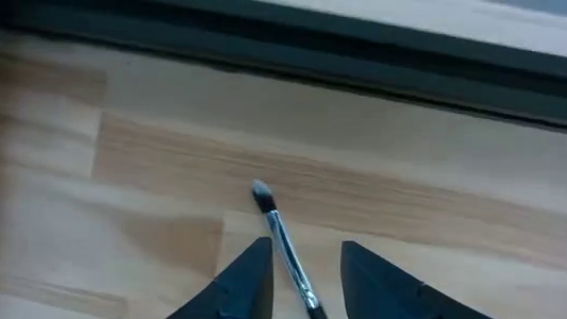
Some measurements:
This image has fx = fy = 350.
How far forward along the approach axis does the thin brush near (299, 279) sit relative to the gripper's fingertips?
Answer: 0.016 metres
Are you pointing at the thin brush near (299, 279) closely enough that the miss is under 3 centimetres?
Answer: Yes
